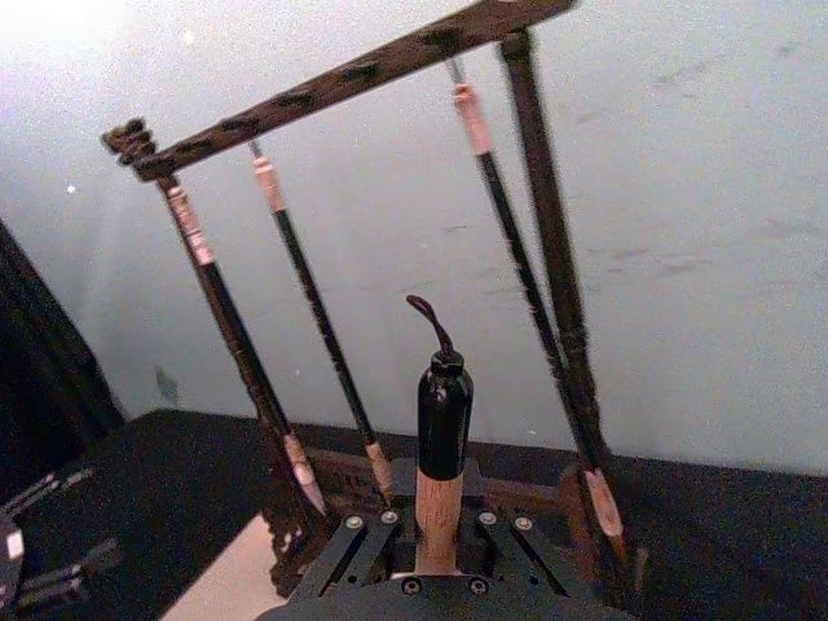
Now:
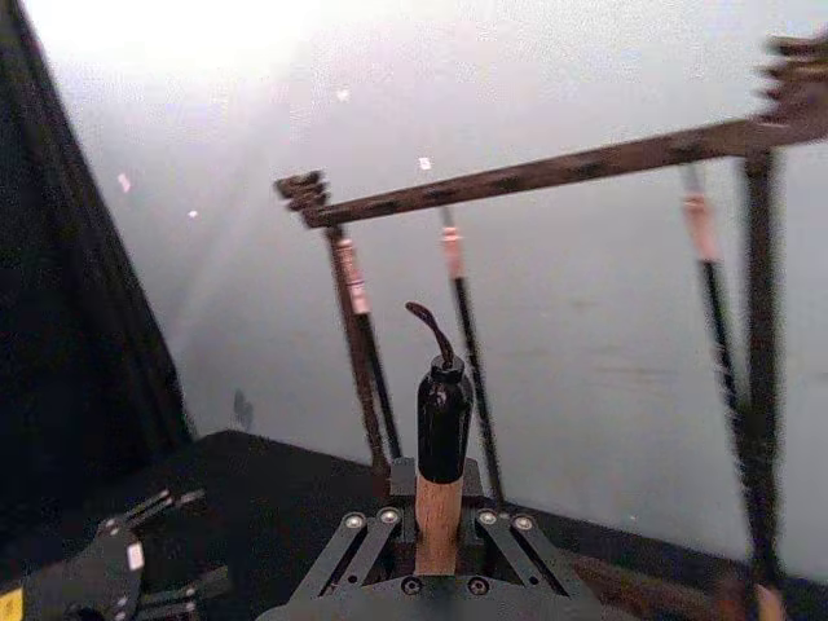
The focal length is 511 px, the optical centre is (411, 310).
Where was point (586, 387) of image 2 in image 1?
[472, 313]
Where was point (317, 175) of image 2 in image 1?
[140, 123]
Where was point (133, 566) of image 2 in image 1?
[13, 554]
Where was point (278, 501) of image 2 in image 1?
[204, 470]
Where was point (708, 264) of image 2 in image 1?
[484, 157]
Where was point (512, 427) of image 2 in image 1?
[414, 363]
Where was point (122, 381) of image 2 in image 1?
[36, 375]
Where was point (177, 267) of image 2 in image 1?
[70, 248]
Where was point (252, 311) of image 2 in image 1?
[153, 284]
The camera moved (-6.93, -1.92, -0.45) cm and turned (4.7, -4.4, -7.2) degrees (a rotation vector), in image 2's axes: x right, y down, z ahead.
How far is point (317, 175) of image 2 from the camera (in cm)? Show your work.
Match in image 1: (140, 123)
Lens distortion: small
With the camera's turn undone = (140, 123) rotated by (-4.7, 4.4, 7.2) degrees = (216, 147)
Disparity in x = 216 - 317 = -101 px
Pixels from centre = 216 - 411 = -195 px
Depth = (focal length * move right - pixels from centre * move ahead) / disparity = (511 * (-6.93) - (-195) * (-0.45)) / (-101) = (-3541.23 - 87.75) / (-101) = -3628.98 / (-101) = 35.9 cm
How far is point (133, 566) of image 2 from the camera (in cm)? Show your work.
Match in image 1: (13, 554)
Lens distortion: small
With the camera's turn undone = (13, 554) rotated by (-4.7, 4.4, 7.2) degrees = (30, 542)
Disparity in x = 30 - 133 = -103 px
Pixels from centre = 30 - 411 = -381 px
Depth = (focal length * move right - pixels from centre * move ahead) / disparity = (511 * (-6.93) - (-381) * (-0.45)) / (-103) = (-3541.23 - 171.45) / (-103) = -3712.68 / (-103) = 36.0 cm
